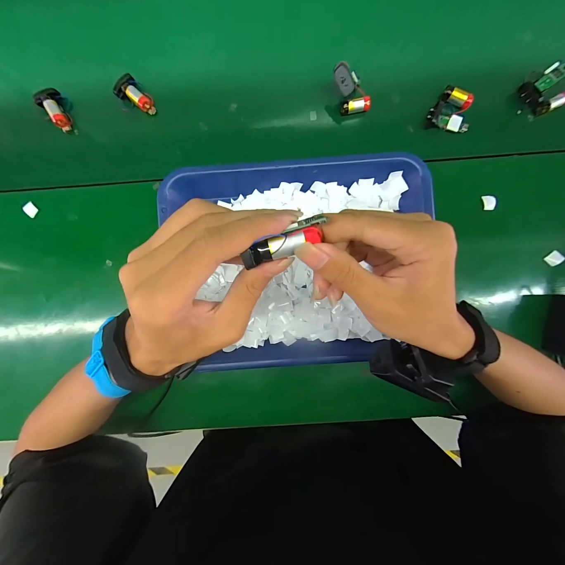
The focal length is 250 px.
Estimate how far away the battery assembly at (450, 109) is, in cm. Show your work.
Edge pixels: (455, 86), (445, 131)
Real size ≈ 6.1 cm
Apparent size = √((455 - 445)² + (131 - 86)²) = 46 px
Distance = focal length × real size / apparent size = 250 × 6.1 / 46 = 33.2 cm
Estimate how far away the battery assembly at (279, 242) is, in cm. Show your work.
Edge pixels: (241, 260), (328, 219)
Real size ≈ 5.3 cm
Apparent size = √((328 - 241)² + (260 - 219)²) = 96 px
Distance = focal length × real size / apparent size = 250 × 5.3 / 96 = 13.8 cm
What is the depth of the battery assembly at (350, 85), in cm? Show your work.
Edge pixels: (342, 61), (351, 115)
Real size ≈ 7.0 cm
Apparent size = √((351 - 342)² + (115 - 61)²) = 55 px
Distance = focal length × real size / apparent size = 250 × 7.0 / 55 = 31.8 cm
